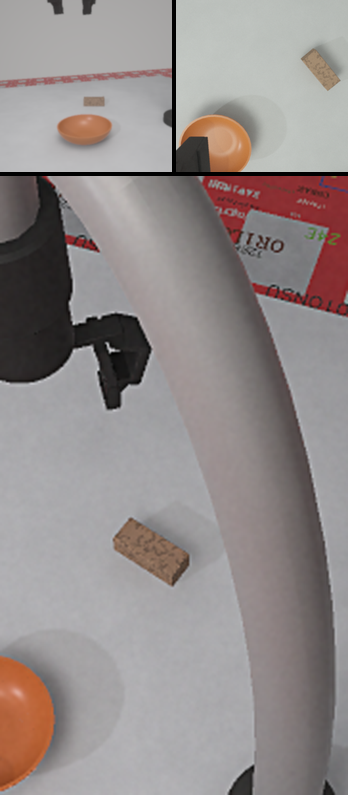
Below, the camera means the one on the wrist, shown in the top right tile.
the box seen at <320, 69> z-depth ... 14.0 inches
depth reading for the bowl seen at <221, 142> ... 16.1 inches
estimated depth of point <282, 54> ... 14.8 inches
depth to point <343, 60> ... 14.8 inches
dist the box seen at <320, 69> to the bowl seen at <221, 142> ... 8.2 inches
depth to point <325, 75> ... 14.1 inches
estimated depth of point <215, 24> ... 14.4 inches
